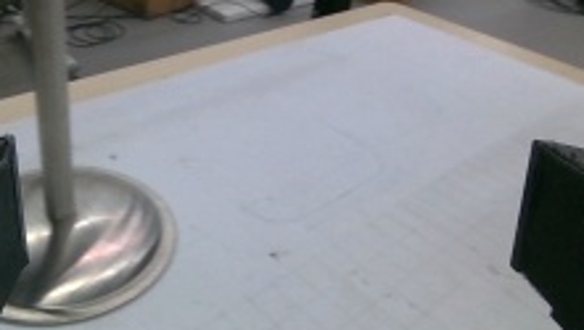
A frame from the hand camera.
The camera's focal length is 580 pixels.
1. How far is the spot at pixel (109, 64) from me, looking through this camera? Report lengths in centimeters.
194.7 centimeters.
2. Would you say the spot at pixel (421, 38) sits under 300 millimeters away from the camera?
No.
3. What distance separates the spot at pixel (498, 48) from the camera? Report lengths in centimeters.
79.6 centimeters.
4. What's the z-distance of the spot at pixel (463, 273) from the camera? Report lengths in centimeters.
39.5 centimeters.
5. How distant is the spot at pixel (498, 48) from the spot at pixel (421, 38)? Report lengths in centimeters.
11.2 centimeters.
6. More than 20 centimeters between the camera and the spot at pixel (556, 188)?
No.
